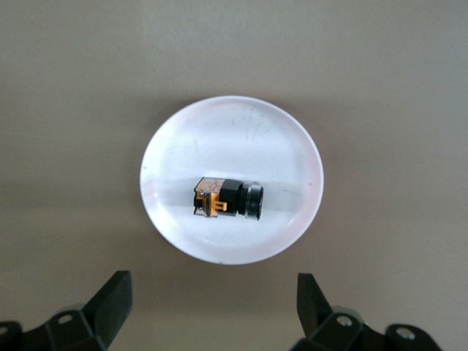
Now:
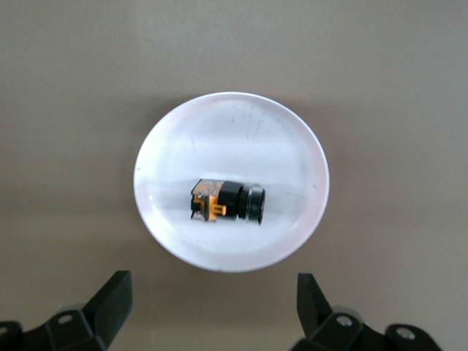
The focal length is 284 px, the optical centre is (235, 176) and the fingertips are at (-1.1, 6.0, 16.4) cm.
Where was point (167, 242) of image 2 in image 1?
[171, 236]
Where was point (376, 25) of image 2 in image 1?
[368, 33]
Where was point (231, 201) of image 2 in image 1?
[231, 198]
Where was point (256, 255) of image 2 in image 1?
[255, 249]
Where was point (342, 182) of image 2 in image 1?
[336, 180]
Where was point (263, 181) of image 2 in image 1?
[262, 179]
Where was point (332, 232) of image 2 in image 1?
[327, 228]
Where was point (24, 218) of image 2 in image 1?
[34, 212]
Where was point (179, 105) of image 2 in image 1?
[182, 108]
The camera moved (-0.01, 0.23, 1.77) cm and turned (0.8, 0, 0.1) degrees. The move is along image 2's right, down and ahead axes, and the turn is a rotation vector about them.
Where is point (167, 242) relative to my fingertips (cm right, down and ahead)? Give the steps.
In image 1: (171, 236)
Lens distortion: small
Without the rotation = (171, 236) rotated by (-0.8, 0, -0.1) degrees = (171, 240)
Shift in x = 171 - 167 = 4 px, too small to triangulate
Estimated depth: about 29.5 cm
Right of the camera = (x - centre x) * depth / focal length = (167 - 235) * 29.5 / 284 = -7.1 cm
Down from the camera = (y - centre y) * depth / focal length = (242 - 176) * 29.5 / 284 = 6.9 cm
From the fingertips = (right, down, depth) - fingertips = (-7.1, 6.9, 29.5) - (-1.1, 6.0, 16.4) = (-6.0, 0.9, 13.1) cm
Between the fingers? no
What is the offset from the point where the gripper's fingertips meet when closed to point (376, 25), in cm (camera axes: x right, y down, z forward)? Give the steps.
In image 1: (368, 33)
Lens distortion: small
Without the rotation = (368, 33) rotated by (-0.8, 0, -0.1) degrees = (367, 38)
Shift in y = 38 - 25 = 13 px
Pixels from centre = 38 - 176 = -138 px
Depth = (focal length * move down - pixels from centre * move ahead) / shift = (284 * 0.23 - (-138) * 1.77) / 13 = (65.32 - (-244.26)) / 13 = 309.58 / 13 = 23.8 cm
Right of the camera: about 11.9 cm
Down from the camera: about -12.9 cm
From the fingertips = (right, down, depth) - fingertips = (11.9, -12.9, 23.8) - (-1.1, 6.0, 16.4) = (13.0, -18.9, 7.4) cm
Between the fingers? no
